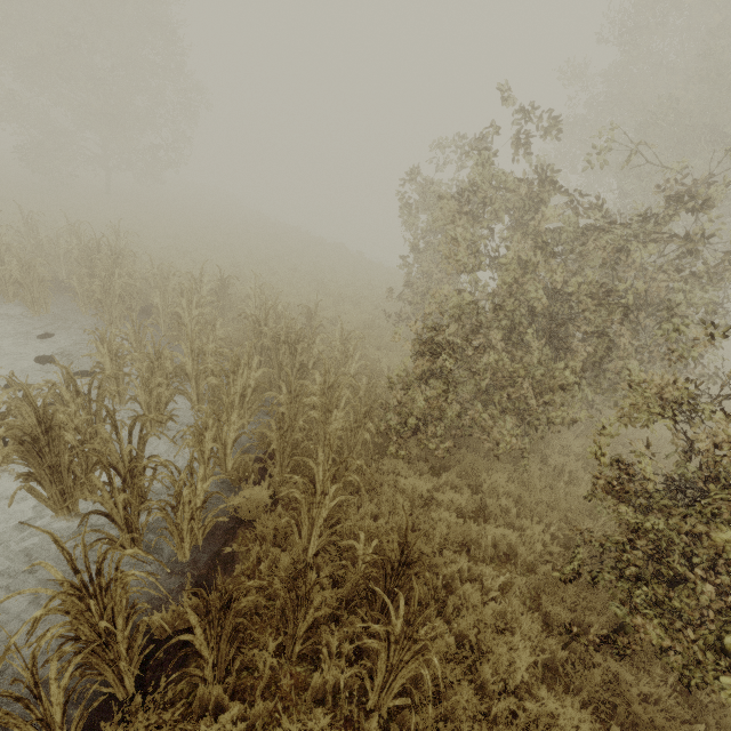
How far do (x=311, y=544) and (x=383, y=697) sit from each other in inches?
69.4

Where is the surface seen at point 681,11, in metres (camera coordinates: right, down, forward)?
(11.63, -13.02, 13.46)

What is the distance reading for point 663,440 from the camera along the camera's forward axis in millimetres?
8945

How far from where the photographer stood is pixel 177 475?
5840mm

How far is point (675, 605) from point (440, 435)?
3495 millimetres

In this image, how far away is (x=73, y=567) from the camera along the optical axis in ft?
9.16

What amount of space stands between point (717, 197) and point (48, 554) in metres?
10.6

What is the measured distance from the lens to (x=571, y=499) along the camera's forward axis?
21.0 feet

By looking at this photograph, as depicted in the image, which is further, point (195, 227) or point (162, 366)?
point (195, 227)

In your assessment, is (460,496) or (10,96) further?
(10,96)

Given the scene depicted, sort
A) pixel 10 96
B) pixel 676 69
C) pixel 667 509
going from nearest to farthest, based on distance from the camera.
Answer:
pixel 667 509, pixel 676 69, pixel 10 96

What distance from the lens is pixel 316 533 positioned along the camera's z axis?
177 inches

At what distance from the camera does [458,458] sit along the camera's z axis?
6664mm

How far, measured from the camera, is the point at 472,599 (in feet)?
14.0

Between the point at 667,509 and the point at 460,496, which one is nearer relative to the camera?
the point at 667,509

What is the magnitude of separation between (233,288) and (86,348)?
18.5 feet

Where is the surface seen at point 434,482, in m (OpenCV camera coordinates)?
(1.11, 1.89, 5.89)

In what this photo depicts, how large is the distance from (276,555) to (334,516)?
0.84m

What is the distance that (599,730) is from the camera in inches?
151

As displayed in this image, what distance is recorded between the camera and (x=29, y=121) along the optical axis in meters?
20.7

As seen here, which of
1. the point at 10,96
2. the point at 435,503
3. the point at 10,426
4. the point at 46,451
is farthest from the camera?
the point at 10,96
